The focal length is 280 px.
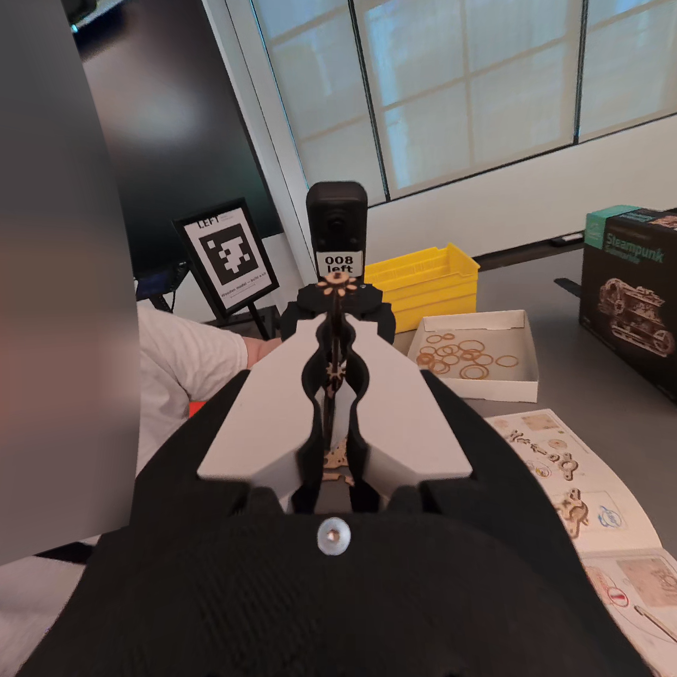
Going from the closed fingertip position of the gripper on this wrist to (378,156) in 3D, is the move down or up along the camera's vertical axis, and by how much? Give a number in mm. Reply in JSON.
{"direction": "up", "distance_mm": 1625}

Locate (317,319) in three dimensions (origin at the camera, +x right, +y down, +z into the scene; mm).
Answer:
(-9, -8, 125)

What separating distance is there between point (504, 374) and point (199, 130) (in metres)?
1.553

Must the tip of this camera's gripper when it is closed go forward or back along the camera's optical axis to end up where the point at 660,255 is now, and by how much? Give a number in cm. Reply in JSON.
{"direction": "forward", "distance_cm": 12.7}

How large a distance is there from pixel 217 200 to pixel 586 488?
162.7cm

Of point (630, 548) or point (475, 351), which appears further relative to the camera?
point (475, 351)

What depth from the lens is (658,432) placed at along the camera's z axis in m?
0.283

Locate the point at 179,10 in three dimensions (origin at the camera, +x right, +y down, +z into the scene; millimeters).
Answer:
(-604, -1244, 1077)

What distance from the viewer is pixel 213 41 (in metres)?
1.120

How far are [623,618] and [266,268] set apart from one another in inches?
40.54

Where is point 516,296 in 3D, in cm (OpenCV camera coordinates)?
(36.5, -8.5, 58.1)

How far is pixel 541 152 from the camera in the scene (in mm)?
2402

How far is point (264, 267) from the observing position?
100.2 cm

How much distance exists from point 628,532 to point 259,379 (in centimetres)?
31.3

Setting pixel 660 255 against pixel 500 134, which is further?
pixel 500 134

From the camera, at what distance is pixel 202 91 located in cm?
119.3

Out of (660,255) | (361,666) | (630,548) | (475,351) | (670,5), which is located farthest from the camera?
(670,5)

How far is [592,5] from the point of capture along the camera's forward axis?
1.973 m

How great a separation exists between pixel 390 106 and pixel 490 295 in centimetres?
255.3

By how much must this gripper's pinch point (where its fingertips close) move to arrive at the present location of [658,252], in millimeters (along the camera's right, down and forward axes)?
(319, -72, 129)

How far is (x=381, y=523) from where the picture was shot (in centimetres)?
5.2

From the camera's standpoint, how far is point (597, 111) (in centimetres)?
223.4

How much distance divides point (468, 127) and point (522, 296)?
257.7cm

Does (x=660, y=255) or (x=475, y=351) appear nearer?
(x=660, y=255)

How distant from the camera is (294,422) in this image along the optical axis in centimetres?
7.6

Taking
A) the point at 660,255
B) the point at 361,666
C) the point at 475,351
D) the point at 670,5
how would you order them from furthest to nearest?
the point at 670,5
the point at 475,351
the point at 660,255
the point at 361,666

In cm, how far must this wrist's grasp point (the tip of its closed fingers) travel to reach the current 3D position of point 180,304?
316.2
